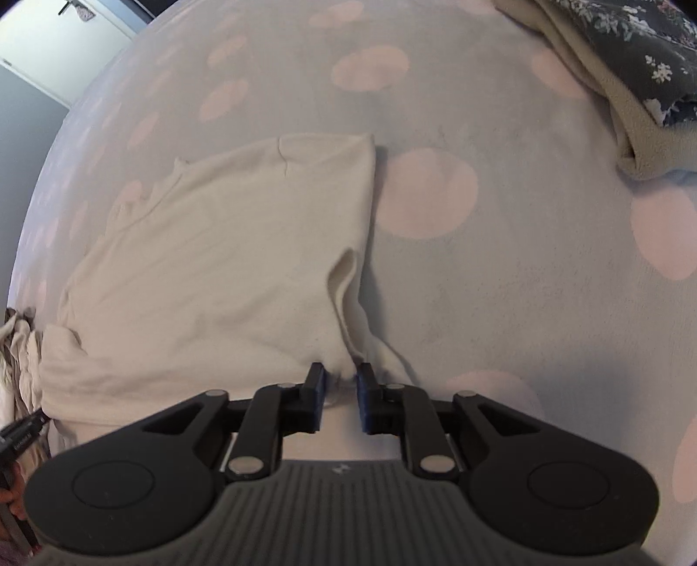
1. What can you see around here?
I can see a spotted bedspread, a pale piece of cloth held in a black gripper, a folded pile with floral fabric, part of another gripper with a hand near it, and a white door in the corner.
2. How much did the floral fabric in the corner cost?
I can't tell what the floral fabric cost from a photo.
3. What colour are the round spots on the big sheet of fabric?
Pale pink
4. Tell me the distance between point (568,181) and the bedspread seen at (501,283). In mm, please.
85 mm
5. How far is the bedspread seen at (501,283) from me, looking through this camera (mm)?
165 mm
